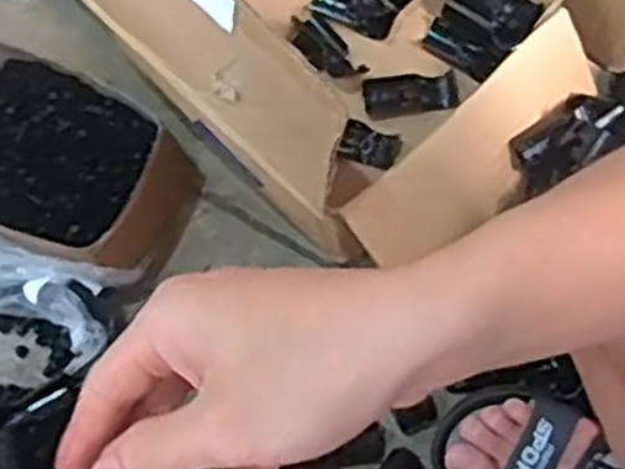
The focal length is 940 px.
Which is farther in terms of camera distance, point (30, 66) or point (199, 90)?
point (30, 66)

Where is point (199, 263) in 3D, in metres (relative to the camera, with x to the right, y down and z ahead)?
(-0.105, 0.026, 0.895)

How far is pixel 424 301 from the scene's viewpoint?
0.306 m

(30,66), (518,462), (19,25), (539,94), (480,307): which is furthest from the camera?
(19,25)

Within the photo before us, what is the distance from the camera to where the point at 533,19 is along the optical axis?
2.626 ft

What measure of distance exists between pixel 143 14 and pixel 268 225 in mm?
231

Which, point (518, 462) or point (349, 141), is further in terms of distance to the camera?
point (349, 141)

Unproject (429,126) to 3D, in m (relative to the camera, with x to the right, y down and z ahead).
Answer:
(0.102, -0.094, 0.803)

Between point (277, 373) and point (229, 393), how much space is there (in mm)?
18

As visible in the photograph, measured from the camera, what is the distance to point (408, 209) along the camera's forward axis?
0.738 m

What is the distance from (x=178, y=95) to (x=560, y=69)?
327 mm

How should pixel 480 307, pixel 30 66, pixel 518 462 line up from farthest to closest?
pixel 30 66
pixel 518 462
pixel 480 307

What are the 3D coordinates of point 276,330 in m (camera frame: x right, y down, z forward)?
(-0.011, 0.031, 0.312)

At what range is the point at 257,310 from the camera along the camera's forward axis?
318 mm

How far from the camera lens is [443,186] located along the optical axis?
755 millimetres

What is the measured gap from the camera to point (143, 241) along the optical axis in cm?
85.2

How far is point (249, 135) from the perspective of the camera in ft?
2.433

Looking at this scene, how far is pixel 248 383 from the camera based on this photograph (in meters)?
0.311

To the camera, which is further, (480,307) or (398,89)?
(398,89)

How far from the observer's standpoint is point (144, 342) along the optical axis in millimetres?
339

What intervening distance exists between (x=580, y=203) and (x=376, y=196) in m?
0.411

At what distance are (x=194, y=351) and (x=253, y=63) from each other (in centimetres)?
39.2

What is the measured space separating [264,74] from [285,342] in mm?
398
